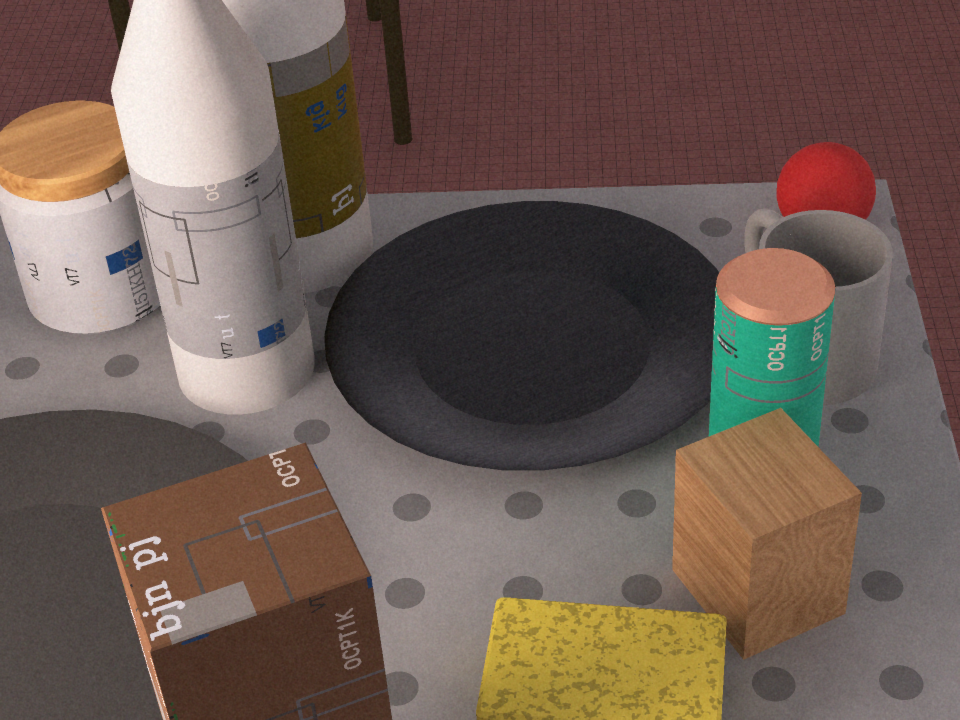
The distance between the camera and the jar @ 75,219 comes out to 0.910 meters.
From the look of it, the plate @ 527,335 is 0.942 meters from the camera.
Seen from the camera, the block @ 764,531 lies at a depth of 0.720 meters.
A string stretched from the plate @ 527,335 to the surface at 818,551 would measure 0.251 meters.
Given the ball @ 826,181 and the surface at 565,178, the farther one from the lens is the surface at 565,178.
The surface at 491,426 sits 0.886 meters from the camera.
